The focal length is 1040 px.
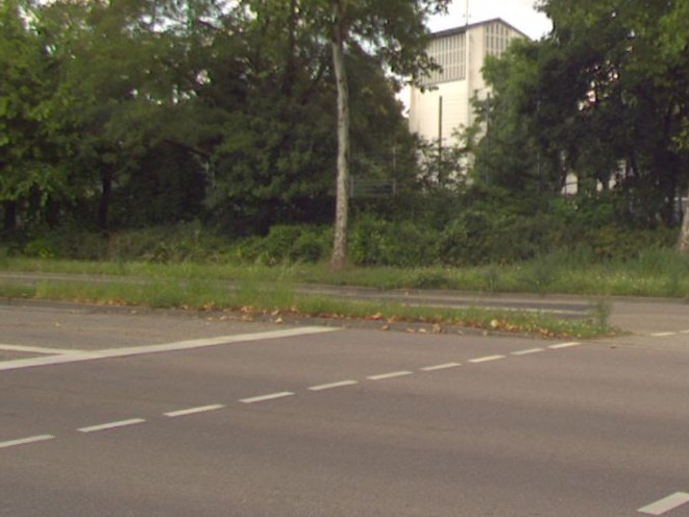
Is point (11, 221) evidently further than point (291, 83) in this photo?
Yes

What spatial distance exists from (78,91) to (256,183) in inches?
217

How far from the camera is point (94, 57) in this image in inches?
1200

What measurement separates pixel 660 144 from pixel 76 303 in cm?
2261

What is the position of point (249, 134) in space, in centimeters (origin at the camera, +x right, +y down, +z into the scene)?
(-263, -346, 3027)

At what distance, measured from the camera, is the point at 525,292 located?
21.5m

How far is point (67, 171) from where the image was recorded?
33764mm

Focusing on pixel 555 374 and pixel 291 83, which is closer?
pixel 555 374

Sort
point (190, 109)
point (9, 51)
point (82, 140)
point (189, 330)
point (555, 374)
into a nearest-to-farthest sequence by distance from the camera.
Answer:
point (555, 374) < point (189, 330) < point (190, 109) < point (9, 51) < point (82, 140)

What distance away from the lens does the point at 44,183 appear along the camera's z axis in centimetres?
3248

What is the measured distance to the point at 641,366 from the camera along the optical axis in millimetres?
9955

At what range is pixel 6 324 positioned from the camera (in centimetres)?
1515

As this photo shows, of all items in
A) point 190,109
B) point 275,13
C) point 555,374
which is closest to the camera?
point 555,374

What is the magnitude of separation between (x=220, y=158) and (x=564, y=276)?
17.7 m

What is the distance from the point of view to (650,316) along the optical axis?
1692 cm

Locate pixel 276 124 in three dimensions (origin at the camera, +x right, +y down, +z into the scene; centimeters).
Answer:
(-190, -377, 3049)

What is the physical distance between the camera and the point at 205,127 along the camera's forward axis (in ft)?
104

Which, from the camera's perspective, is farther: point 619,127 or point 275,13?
point 619,127

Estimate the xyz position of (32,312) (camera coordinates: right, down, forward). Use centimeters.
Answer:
(-470, 78, 1683)

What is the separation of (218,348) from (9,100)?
73.8 ft

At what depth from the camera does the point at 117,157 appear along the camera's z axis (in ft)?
116

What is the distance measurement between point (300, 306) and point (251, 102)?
18.2 meters

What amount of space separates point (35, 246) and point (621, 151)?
1872 centimetres
